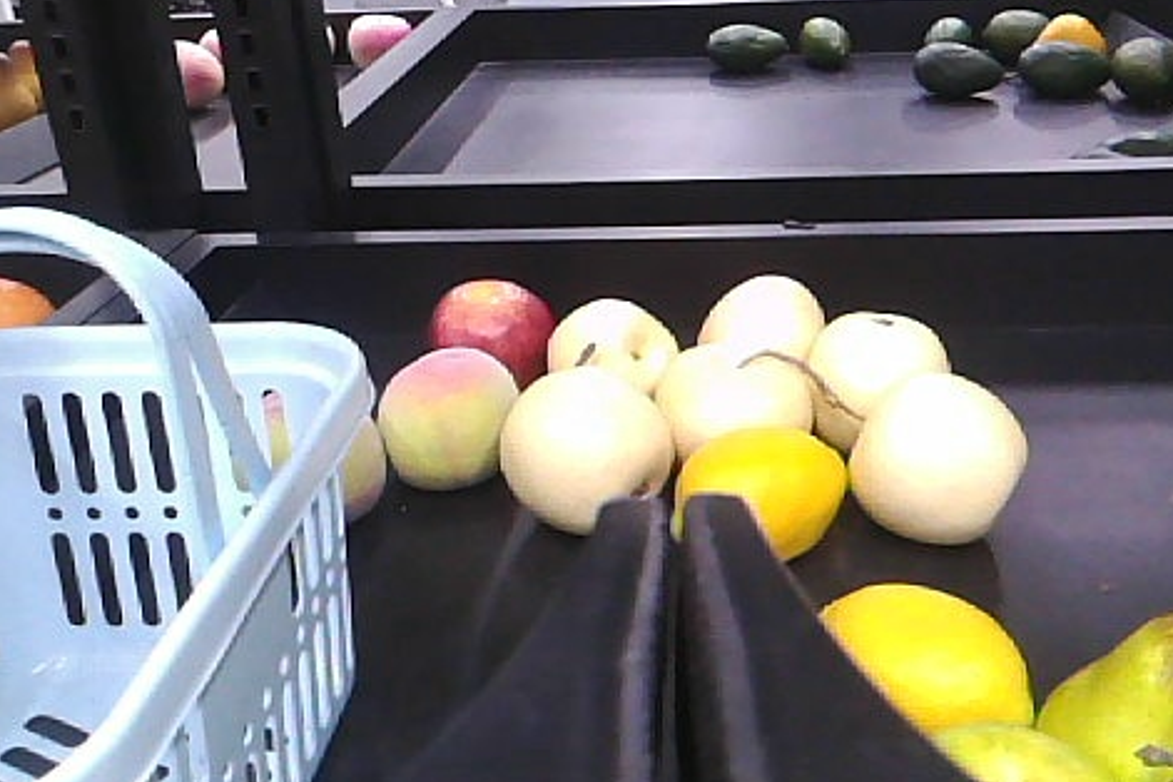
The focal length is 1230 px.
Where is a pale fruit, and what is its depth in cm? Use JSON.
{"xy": [945, 449], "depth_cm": 56.5}
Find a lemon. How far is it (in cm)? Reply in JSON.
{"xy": [788, 474], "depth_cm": 56.8}
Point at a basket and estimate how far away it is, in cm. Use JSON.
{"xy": [113, 648], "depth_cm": 53.7}
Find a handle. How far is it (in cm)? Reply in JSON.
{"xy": [175, 317], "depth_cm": 33.3}
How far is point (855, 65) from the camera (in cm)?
150.4
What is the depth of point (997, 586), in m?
0.561
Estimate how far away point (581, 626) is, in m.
0.090
